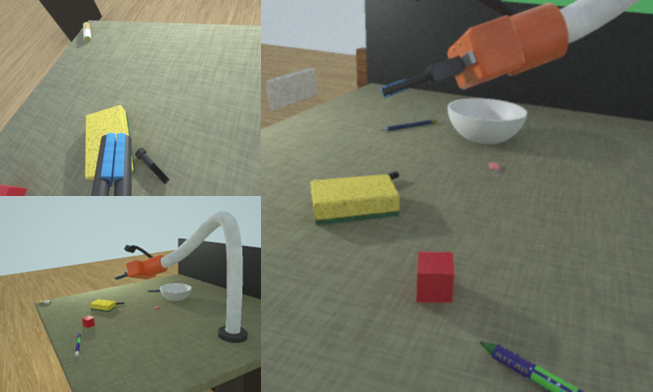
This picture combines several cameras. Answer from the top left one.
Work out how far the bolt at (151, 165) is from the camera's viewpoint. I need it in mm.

about 216 mm

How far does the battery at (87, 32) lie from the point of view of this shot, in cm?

about 42.2 cm

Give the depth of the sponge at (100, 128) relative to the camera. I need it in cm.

about 25.0 cm

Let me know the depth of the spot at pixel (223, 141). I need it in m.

about 0.215 m

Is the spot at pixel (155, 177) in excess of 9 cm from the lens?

yes

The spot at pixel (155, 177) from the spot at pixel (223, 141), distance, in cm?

about 10.0 cm

